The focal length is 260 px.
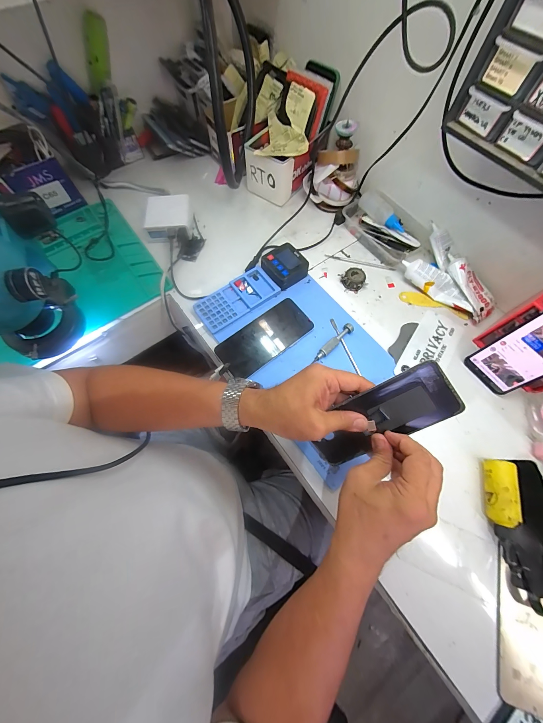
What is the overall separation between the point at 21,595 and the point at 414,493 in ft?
0.937

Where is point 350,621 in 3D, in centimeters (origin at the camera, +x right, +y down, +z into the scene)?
(7.4, 24.4, 24.6)

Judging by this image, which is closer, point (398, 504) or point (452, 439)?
point (398, 504)

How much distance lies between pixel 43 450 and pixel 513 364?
0.601 meters

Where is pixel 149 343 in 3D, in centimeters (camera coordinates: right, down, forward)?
(-26.6, -4.0, 57.1)

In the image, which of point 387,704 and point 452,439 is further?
point 387,704

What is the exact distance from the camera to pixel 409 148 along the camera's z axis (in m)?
0.470

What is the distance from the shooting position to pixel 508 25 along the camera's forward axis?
0.244 meters

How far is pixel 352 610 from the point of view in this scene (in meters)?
0.245

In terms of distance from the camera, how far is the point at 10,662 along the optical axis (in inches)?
5.17

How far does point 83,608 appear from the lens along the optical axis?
0.546 feet

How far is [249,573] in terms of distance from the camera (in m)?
0.430

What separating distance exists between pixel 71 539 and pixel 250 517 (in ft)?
1.132

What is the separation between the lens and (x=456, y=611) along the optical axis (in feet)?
1.064

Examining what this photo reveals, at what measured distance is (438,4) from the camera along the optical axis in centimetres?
22.0

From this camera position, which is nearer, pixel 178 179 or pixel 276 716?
pixel 276 716

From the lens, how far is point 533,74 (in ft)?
0.813

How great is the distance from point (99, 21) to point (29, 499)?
81.6cm

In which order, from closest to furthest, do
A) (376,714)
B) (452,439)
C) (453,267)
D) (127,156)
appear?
1. (452,439)
2. (453,267)
3. (127,156)
4. (376,714)

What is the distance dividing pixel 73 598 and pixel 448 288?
61.9cm

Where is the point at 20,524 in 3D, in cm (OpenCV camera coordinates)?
(-16.7, 10.9, 17.5)

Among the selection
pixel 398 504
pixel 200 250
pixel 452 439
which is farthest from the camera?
pixel 200 250

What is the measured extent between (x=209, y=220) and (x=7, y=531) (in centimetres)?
59.3
